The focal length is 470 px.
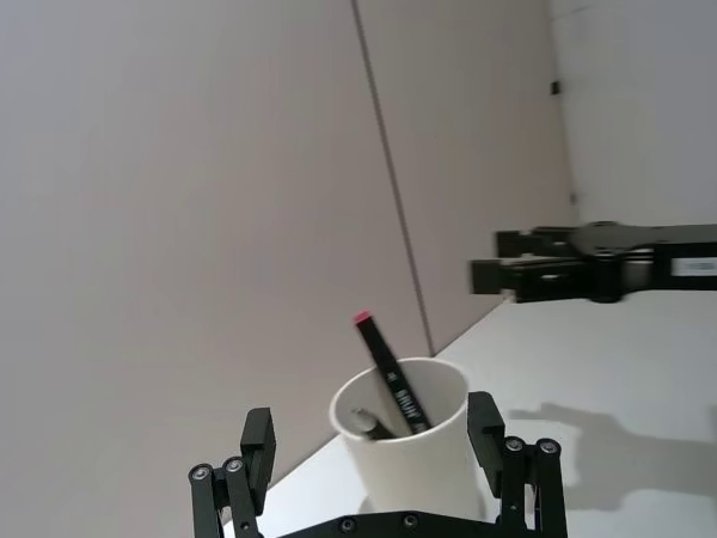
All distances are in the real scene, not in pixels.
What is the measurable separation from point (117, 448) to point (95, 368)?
2.28 inches

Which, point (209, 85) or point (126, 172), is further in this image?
point (209, 85)

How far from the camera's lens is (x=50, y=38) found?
0.903 ft

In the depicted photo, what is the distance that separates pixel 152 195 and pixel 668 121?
0.659 meters

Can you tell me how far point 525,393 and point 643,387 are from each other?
0.335 feet

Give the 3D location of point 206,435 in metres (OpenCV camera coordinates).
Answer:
(-0.116, 0.127, 0.358)

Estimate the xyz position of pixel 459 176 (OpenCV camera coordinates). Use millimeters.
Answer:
(121, -112, 566)

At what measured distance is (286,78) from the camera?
1.284ft

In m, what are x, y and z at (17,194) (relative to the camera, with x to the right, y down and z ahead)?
(-0.199, -0.044, 0.268)

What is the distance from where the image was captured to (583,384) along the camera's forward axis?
44.5 cm

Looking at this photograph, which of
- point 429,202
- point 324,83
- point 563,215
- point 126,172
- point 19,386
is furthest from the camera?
point 563,215

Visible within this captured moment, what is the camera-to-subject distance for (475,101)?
0.581 meters

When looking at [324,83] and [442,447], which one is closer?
[442,447]

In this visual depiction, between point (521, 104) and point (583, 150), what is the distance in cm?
14.9

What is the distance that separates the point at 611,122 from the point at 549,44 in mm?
149

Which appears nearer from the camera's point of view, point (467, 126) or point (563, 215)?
point (467, 126)

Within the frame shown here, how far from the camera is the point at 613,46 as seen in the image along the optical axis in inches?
25.32

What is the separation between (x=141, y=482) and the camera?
32.5 centimetres

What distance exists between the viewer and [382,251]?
0.482 metres

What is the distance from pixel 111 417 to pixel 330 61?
0.338 metres

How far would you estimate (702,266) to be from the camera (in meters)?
0.238

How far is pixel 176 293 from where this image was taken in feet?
1.105

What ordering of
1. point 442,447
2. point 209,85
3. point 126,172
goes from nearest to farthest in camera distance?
1. point 442,447
2. point 126,172
3. point 209,85
